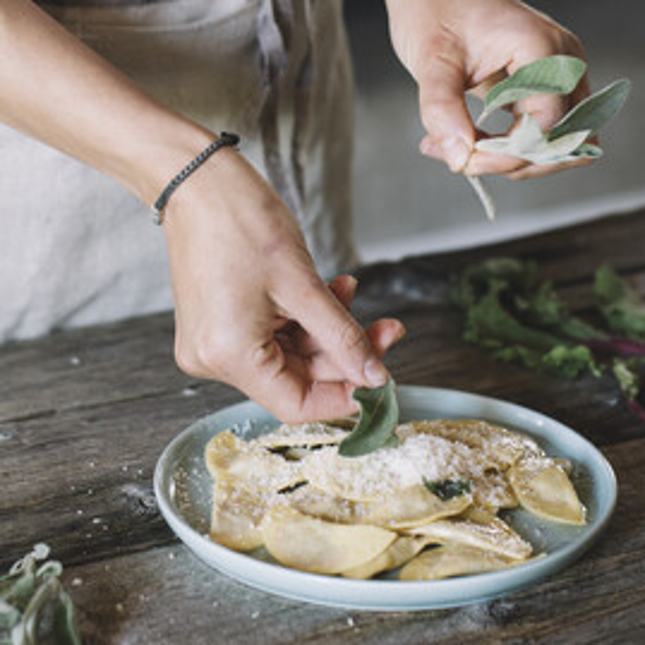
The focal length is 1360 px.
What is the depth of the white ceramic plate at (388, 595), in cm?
100.1
